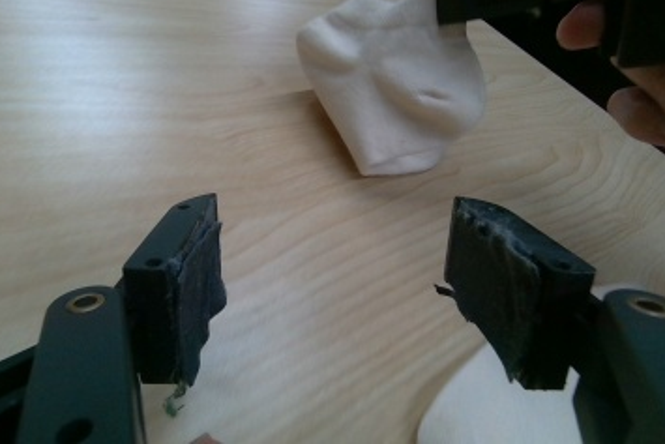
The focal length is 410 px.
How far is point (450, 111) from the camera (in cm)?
18.7
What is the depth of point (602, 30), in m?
0.17
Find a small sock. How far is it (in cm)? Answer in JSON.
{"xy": [392, 68], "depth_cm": 18.4}
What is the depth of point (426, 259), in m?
0.18
